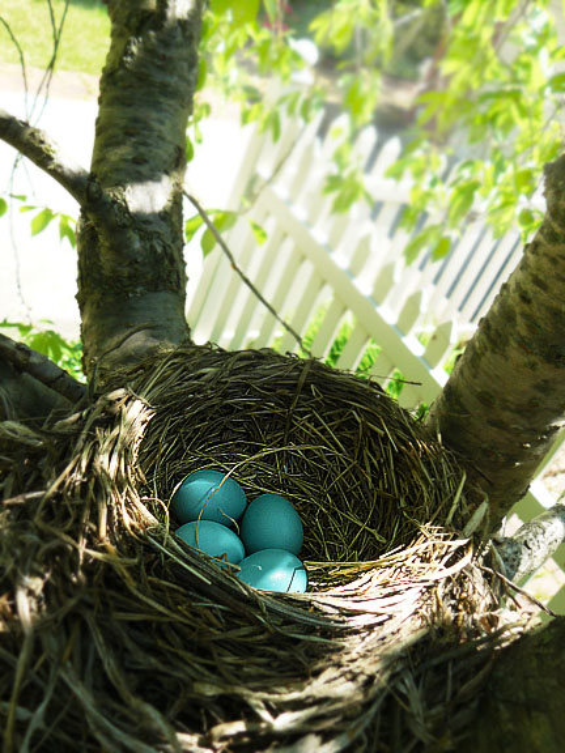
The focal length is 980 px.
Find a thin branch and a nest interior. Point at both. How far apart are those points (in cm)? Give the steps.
Thin branch: at (242, 273), depth: about 35.4 cm
Nest interior: at (300, 447), depth: about 34.9 cm
Offset in the image plane: about 6.6 cm
Depth offset = 35.4 - 34.9 = 0.5 cm
Distance = sqrt(offset in the image plane^2 + depth offset^2) = sqrt(6.6^2 + 0.5^2) = 6.6 cm
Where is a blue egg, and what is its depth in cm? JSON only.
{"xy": [208, 498], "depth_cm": 33.5}
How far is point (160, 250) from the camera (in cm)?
32.9
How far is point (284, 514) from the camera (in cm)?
34.3
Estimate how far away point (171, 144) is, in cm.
34.5
